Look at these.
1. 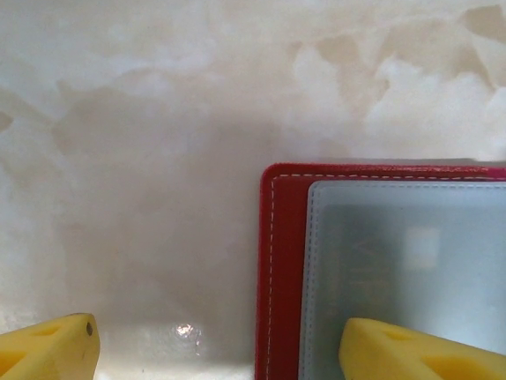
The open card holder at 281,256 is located 3 cm from the end effector's fingertips.
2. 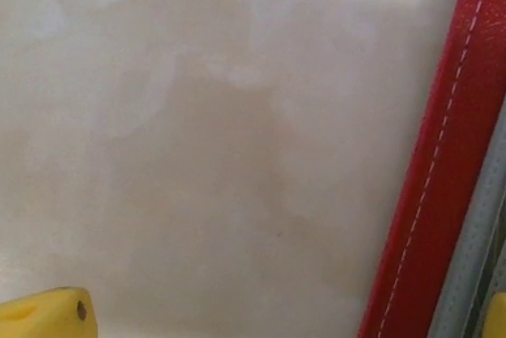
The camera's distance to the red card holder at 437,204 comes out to 9 cm.
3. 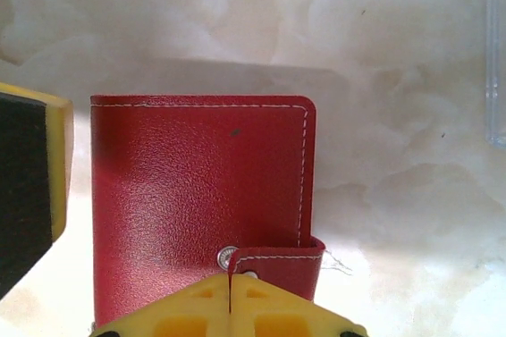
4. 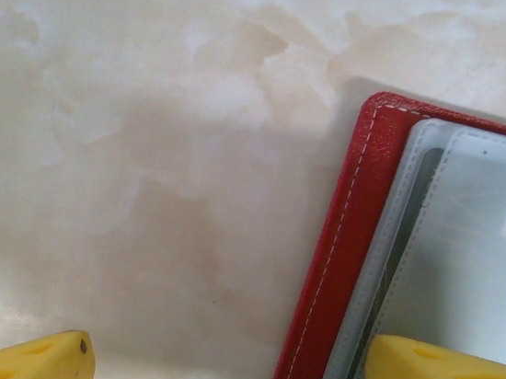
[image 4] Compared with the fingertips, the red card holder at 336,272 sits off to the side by 3 cm right.
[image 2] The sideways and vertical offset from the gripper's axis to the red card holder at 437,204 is 3 cm right and 2 cm up.
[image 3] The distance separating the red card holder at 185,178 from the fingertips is 3 cm.
